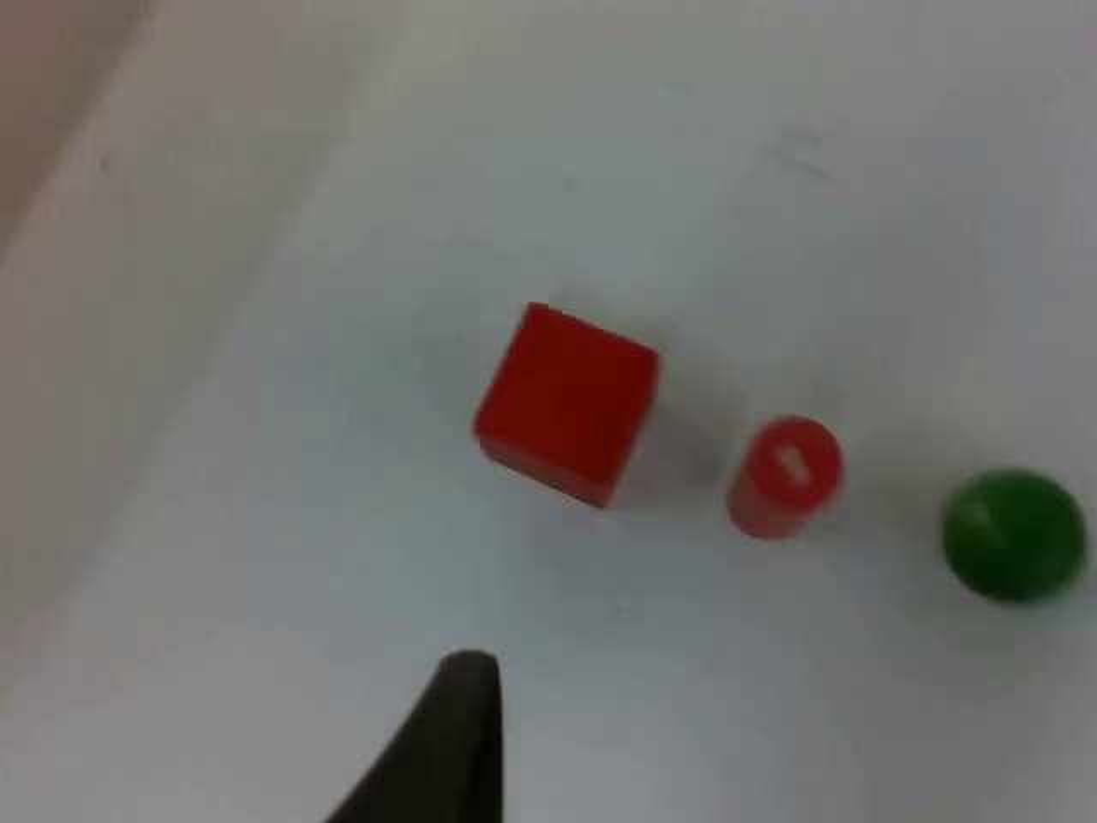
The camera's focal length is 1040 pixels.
Would you mind estimating how wide the red cylinder is? In centimetres, please. Leave out the unit.
3
Looking at the picture, what's the actual width of the red cube? In centimetres, please. Leave out the unit.
5
From the red cube at (569, 398), how far is the red cylinder at (791, 475)? In centimetres, please. Leave out the unit.
7
